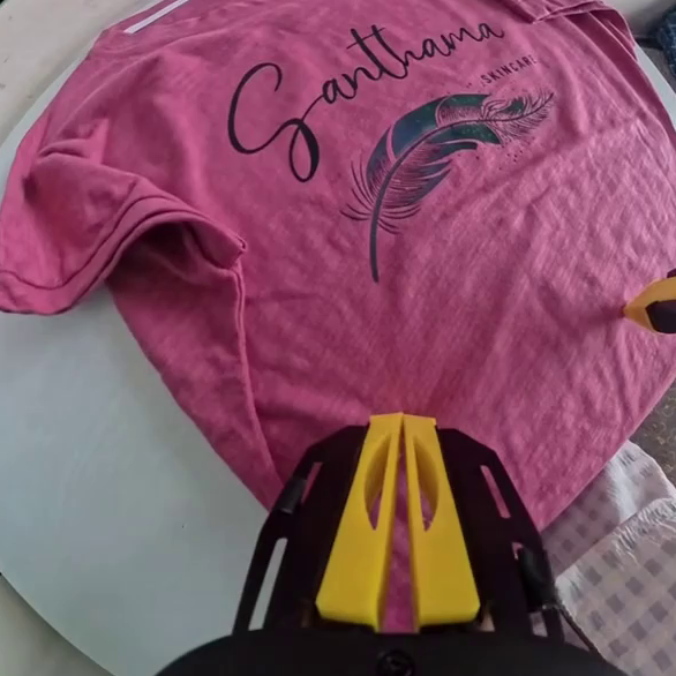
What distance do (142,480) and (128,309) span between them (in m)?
0.119

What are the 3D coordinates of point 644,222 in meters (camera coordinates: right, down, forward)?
(0.265, -0.129, 0.204)

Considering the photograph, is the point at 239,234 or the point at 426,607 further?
the point at 239,234

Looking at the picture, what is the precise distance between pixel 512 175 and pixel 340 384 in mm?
195

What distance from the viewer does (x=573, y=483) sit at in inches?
8.01

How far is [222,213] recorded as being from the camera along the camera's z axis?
0.205 metres

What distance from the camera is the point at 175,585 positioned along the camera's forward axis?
20.6 centimetres

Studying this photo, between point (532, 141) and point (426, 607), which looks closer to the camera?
point (426, 607)

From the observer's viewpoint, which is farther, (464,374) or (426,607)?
(464,374)

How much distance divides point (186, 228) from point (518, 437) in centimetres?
26.2

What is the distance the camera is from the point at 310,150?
20.5 cm

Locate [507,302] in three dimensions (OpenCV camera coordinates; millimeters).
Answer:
(114, -29, 205)

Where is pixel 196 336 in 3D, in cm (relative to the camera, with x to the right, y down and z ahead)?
(-8.9, -0.4, 20.0)

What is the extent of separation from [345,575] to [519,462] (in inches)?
8.02

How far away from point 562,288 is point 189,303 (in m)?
0.257

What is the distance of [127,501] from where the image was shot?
0.674 feet

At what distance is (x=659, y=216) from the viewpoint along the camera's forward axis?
20.4 cm

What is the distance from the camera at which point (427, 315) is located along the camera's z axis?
20.5 cm

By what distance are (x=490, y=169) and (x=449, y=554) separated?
0.794 ft

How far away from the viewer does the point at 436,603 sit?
0.158ft

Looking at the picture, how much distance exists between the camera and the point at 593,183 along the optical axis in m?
0.205
